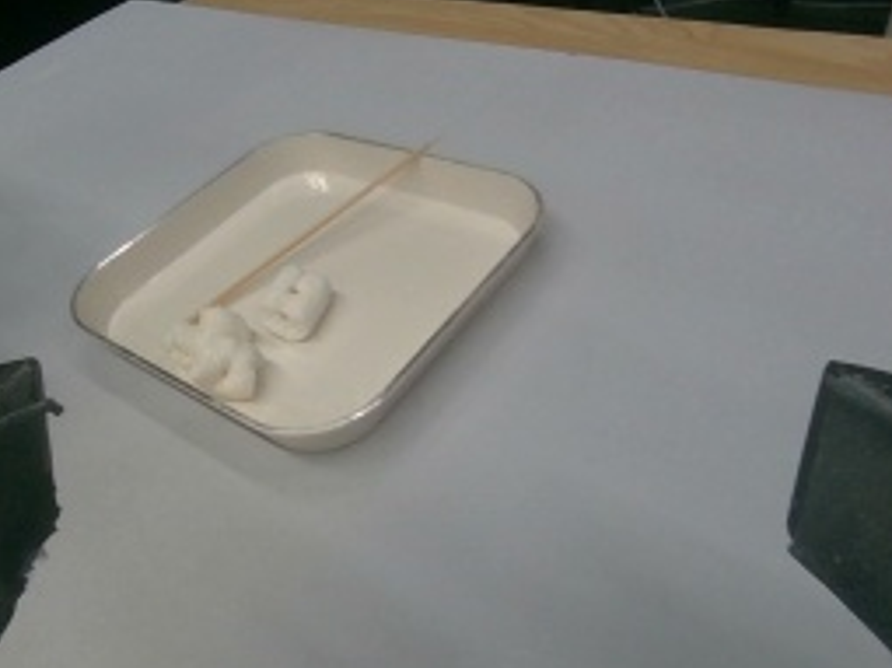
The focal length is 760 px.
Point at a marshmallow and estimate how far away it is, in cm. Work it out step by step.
Location: (299, 295)
Endpoints: (278, 337), (309, 274)
Size in the image = √((309 - 278)² + (337 - 274)²) = 70 px
Actual size ≈ 2.7 cm
Depth = focal length · actual size / size in the image = 760 · 2.7 / 70 = 29.3 cm
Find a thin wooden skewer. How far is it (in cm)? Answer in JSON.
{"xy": [236, 288], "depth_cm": 31.5}
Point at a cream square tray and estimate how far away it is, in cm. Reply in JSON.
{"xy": [421, 246], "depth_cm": 30.9}
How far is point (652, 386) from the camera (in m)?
0.238
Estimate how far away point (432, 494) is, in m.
0.227
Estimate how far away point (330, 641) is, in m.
0.201
